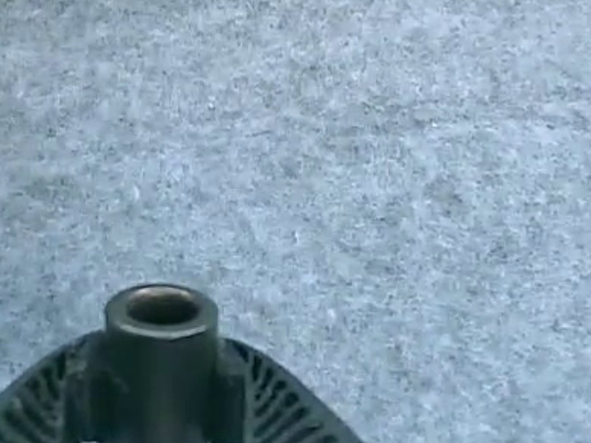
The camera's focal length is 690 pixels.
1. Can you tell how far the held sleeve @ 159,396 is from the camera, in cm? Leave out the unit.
10.8
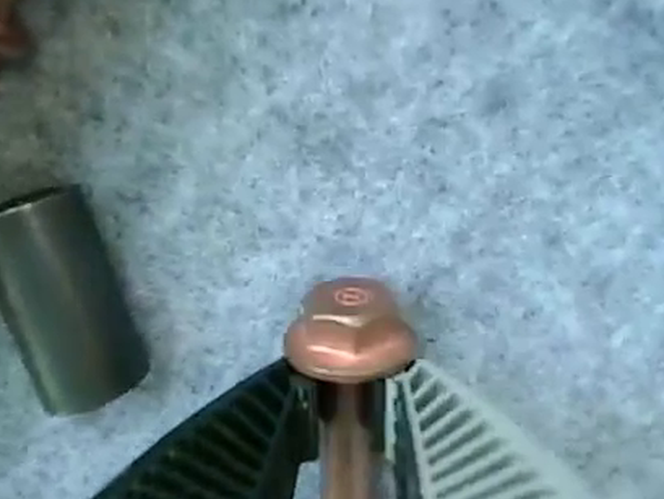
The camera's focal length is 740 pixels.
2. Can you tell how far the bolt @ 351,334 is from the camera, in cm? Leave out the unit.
10.7
